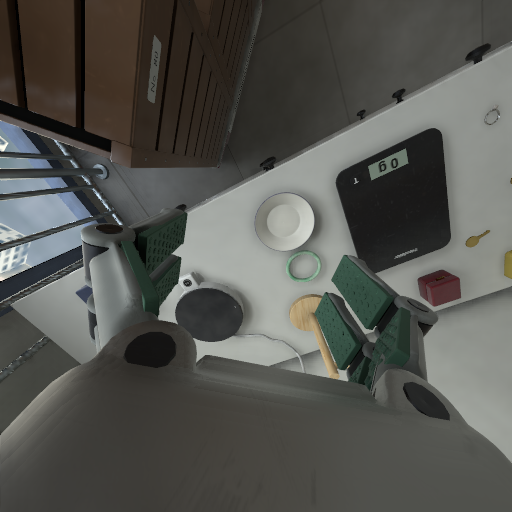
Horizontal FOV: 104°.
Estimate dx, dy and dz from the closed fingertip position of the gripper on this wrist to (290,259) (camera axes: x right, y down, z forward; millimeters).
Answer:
(69, -4, 276)

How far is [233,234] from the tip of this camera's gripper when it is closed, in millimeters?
274

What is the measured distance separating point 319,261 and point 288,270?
65 mm

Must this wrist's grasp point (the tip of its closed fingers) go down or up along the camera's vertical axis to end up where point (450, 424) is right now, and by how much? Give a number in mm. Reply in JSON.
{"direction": "down", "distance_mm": 21}

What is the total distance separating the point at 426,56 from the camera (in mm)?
892

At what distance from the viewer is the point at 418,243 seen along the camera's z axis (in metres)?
0.382

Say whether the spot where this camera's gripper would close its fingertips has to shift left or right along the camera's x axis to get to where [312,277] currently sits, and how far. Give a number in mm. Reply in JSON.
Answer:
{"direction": "right", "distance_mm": 118}

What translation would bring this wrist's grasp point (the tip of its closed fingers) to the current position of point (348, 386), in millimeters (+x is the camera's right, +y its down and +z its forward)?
(19, 18, -84)

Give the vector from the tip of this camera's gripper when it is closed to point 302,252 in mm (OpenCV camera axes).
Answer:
(91, -18, 270)

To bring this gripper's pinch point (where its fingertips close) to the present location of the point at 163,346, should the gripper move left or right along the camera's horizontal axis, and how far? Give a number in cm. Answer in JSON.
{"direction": "left", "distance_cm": 1.8}

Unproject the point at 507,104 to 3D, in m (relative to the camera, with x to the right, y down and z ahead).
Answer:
(0.389, -0.234, 0.308)

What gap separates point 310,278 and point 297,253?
66 mm

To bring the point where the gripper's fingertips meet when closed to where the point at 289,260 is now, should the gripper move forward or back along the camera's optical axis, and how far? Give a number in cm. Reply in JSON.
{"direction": "forward", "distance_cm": 27.8}

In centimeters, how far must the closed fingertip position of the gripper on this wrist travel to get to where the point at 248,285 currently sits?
31.8

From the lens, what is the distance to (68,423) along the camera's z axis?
23 mm

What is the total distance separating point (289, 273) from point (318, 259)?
0.065 metres

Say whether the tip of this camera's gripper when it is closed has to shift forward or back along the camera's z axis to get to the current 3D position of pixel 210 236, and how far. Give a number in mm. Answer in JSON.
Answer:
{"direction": "forward", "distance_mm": 267}

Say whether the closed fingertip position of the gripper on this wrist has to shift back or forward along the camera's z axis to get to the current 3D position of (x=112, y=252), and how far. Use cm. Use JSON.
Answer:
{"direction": "back", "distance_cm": 6.5}

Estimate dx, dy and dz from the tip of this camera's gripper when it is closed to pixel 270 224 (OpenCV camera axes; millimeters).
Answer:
(26, -70, 249)

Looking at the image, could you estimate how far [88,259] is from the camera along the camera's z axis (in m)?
0.068
